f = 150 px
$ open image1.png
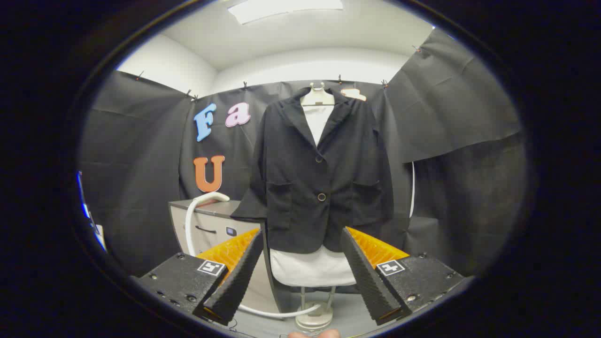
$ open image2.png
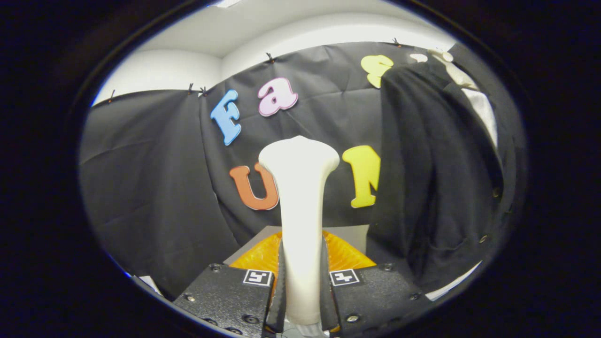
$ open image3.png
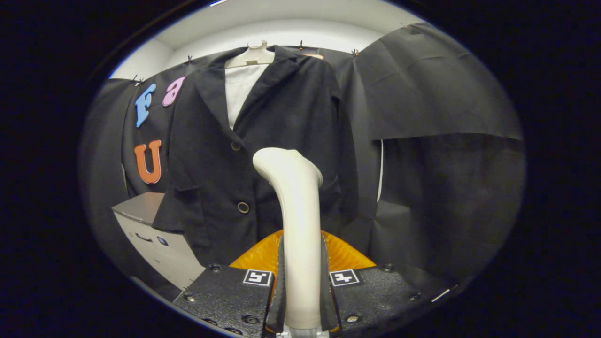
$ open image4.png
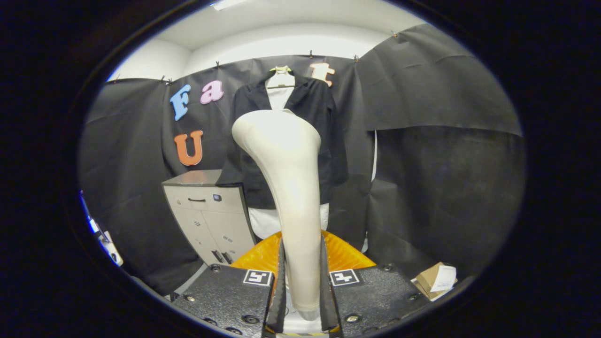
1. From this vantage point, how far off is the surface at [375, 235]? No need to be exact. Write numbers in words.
one hundred one centimetres
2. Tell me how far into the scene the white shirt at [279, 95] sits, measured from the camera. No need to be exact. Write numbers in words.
fifty-four centimetres
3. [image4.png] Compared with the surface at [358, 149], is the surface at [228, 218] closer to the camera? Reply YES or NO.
YES
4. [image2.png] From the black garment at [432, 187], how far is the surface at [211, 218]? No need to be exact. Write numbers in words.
ninety-eight centimetres
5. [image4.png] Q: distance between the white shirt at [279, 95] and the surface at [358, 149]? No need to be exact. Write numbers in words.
seventy-two centimetres
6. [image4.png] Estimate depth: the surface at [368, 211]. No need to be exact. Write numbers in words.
one hundred twelve centimetres
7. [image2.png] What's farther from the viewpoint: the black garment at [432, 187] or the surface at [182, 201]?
the surface at [182, 201]
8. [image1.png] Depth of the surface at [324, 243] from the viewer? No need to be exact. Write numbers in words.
thirty-nine centimetres
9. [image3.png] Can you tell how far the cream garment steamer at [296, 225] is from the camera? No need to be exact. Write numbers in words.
eleven centimetres
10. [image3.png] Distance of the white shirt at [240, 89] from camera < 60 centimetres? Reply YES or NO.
YES
